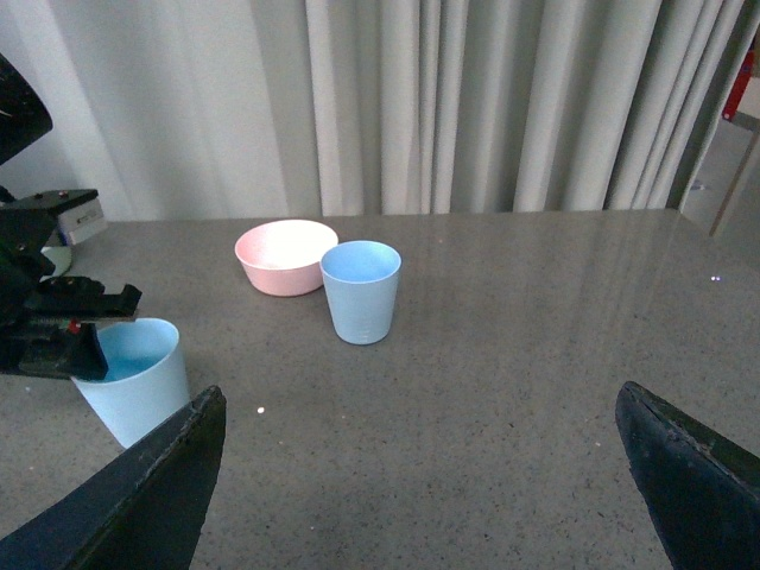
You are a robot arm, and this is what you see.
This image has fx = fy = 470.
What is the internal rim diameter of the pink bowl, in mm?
111
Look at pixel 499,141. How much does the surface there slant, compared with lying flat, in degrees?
87
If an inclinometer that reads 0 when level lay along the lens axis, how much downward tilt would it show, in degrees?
33
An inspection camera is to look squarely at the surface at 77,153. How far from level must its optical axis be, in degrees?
5
